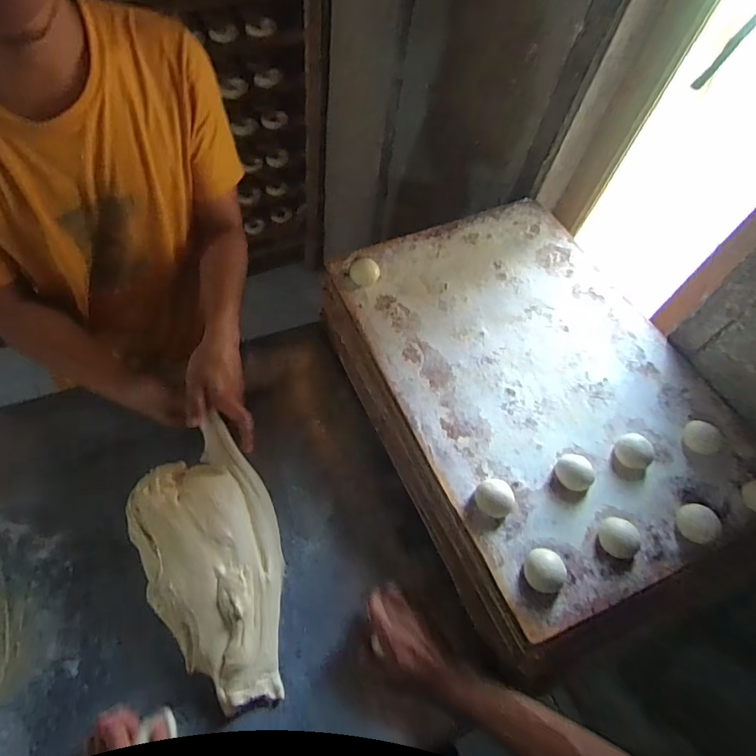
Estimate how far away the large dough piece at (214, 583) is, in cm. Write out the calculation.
Opposite edges: (203, 421), (281, 701)
True size ≈ 38.0 cm
Size in pixels = √((281 - 203)² + (701 - 421)²) = 291 px
Focal length ≈ 470 px
Distance from the camera = focal length × true size / size in pixels = 470 × 38.0 / 291 = 61.4 cm
